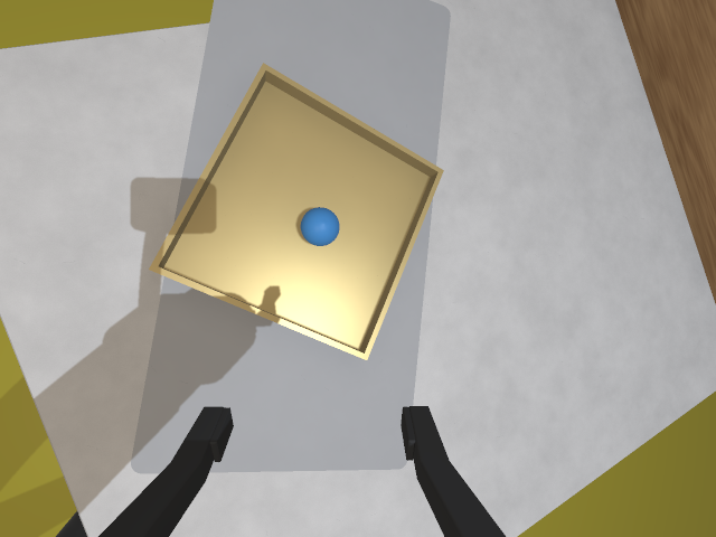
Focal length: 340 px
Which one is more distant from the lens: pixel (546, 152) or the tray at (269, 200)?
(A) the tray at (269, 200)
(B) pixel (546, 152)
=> B
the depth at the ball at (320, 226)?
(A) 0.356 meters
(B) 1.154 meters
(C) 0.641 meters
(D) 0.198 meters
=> A
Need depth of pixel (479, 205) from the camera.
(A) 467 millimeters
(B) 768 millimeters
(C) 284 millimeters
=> A
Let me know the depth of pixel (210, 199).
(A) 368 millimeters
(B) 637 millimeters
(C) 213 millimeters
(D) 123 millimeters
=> A
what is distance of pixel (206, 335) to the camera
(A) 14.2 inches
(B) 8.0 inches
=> A
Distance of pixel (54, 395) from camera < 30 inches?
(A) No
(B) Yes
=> B
